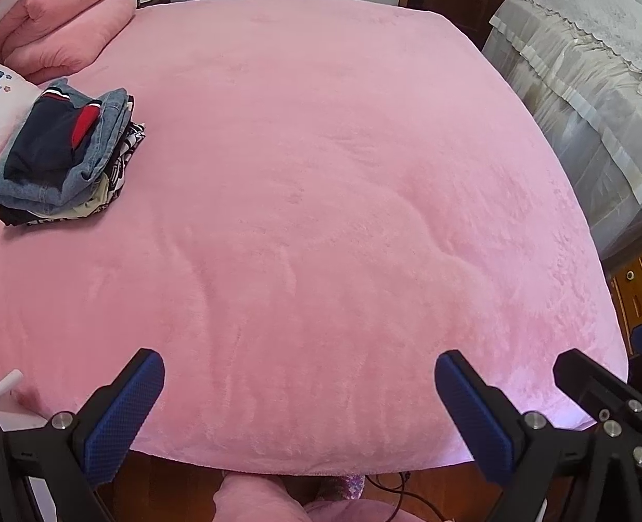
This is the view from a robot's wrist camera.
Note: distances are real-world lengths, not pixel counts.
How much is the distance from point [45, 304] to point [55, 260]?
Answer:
About 9.5 centimetres apart.
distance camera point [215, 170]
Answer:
Maybe 61.3 centimetres.
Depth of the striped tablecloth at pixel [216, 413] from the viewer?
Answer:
I can't answer that: there isn't a striped tablecloth in the photo.
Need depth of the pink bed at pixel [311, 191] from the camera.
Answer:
The pink bed at pixel [311, 191] sits about 59.0 centimetres away.
